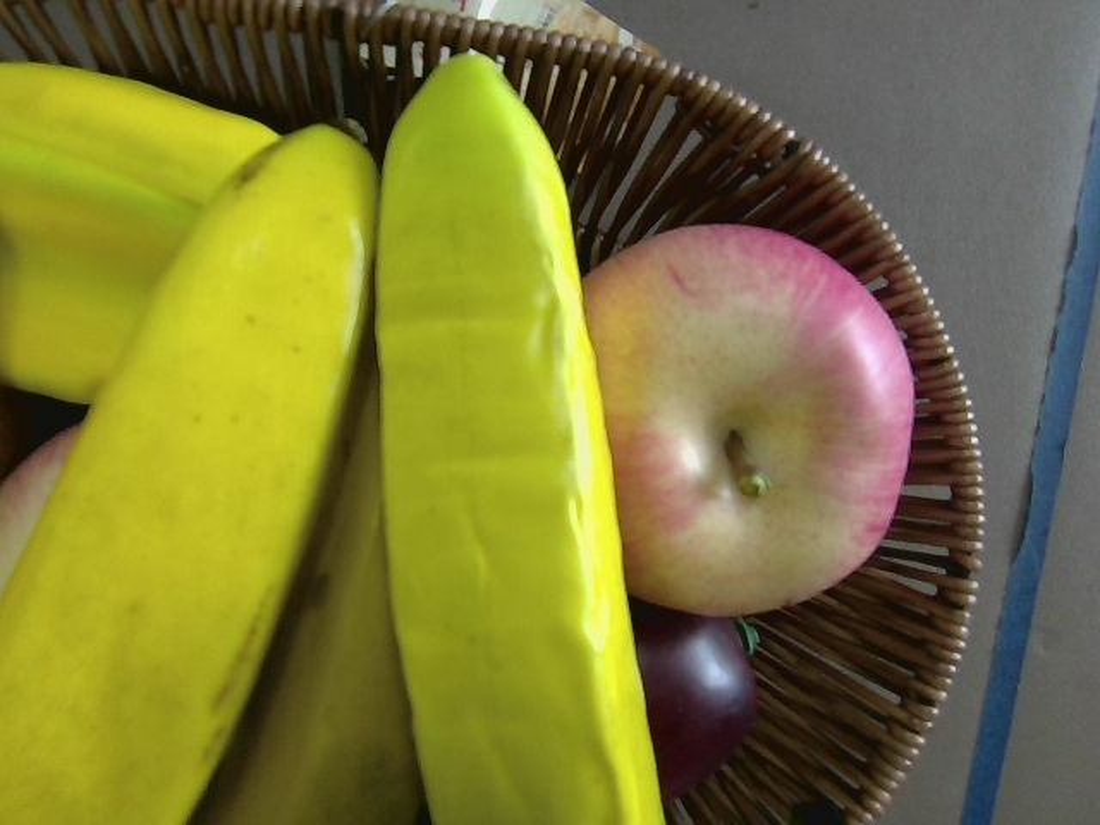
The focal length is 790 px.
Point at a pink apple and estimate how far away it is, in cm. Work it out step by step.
Pixel: (758, 377)
Endpoints: (731, 226), (788, 603)
Apparent span = sqrt((788 - 731)^2 + (603 - 226)^2) = 381 px
Actual span: about 7.5 cm
Distance from the camera = focal length * actual span / apparent span = 790 * 7.5 / 381 = 15.6 cm
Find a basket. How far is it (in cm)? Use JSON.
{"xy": [662, 150], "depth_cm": 19.1}
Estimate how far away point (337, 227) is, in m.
0.122
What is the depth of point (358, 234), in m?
0.122
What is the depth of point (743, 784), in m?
0.211
